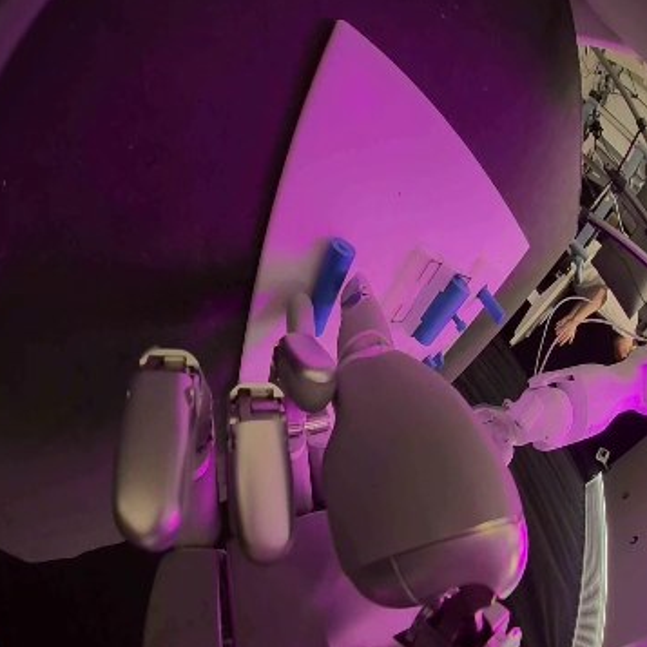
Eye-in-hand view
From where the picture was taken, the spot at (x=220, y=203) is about 92 mm away.
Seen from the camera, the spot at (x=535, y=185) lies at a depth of 192 mm.
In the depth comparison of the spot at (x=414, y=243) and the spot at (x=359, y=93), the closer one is the spot at (x=359, y=93).
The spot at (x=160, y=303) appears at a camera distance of 102 mm.
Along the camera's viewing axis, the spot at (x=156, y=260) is 91 mm out.
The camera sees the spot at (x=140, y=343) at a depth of 107 mm.
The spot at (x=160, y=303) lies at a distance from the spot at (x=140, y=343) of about 23 mm.
